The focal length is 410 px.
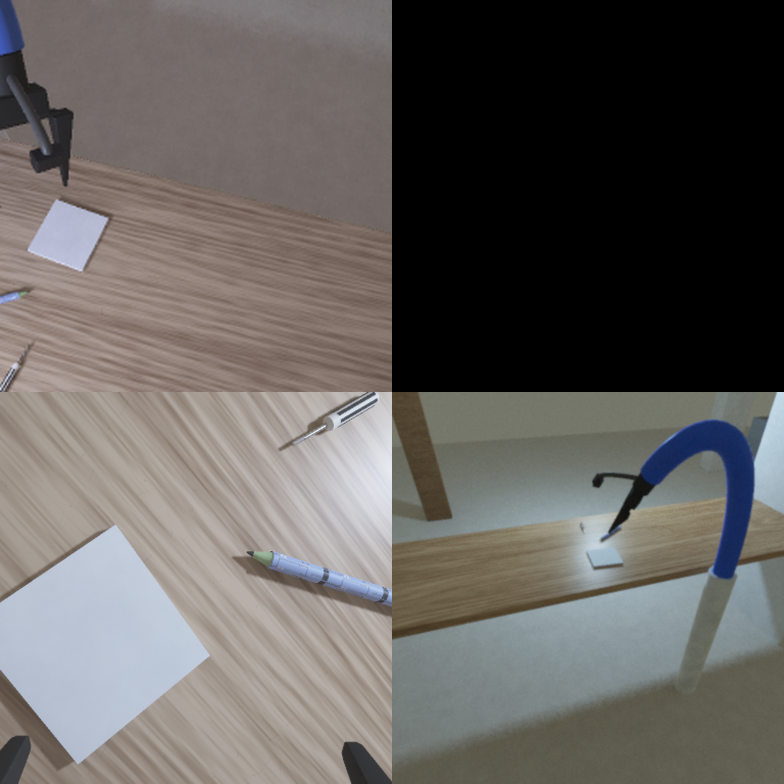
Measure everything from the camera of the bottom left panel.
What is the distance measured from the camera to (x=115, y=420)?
0.267 m

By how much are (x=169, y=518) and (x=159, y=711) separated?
0.129 meters

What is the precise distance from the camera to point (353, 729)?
0.313 m

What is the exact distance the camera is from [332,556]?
0.312 m

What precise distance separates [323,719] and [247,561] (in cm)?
13.1

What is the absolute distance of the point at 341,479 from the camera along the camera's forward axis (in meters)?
0.316

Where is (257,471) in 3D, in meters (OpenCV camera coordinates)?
(0.045, -0.085, 0.295)

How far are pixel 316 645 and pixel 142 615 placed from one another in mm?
135

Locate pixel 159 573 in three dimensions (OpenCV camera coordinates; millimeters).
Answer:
(-24, -10, 272)

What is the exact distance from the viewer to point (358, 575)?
31.8 cm

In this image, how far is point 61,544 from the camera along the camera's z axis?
25.5 cm

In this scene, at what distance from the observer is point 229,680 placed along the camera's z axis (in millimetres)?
285

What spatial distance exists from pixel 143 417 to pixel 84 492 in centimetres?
6.6

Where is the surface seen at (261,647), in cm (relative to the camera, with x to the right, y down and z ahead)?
(4.7, 4.3, 29.2)

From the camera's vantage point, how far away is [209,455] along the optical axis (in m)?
0.285

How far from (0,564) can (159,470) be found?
11.8 centimetres

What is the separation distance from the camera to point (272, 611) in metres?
0.296
